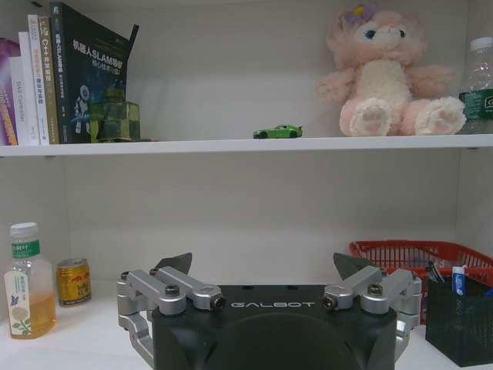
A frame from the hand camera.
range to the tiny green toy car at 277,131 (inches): 20
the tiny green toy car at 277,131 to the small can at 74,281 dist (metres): 0.54
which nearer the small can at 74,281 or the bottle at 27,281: bottle
